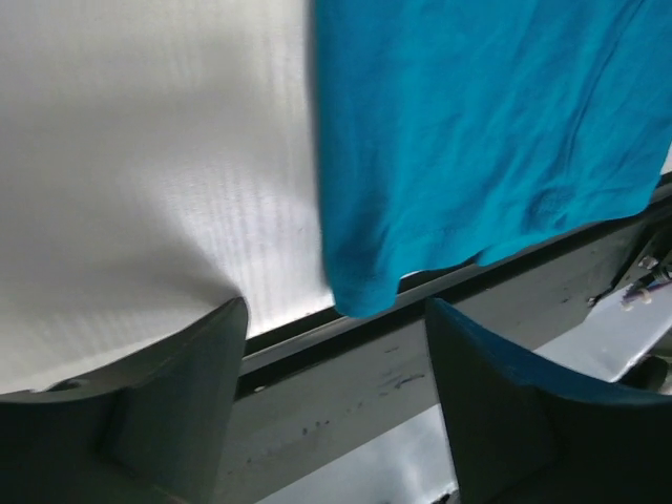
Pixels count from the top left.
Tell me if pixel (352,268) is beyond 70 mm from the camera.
Yes

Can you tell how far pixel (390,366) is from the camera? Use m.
Around 0.230 m.

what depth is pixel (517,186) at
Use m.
Roughly 0.180 m from the viewpoint.

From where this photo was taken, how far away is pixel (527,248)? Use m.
About 0.238 m.

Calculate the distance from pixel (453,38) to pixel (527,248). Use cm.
Straight line: 15.8 cm.

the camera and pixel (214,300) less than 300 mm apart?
Yes

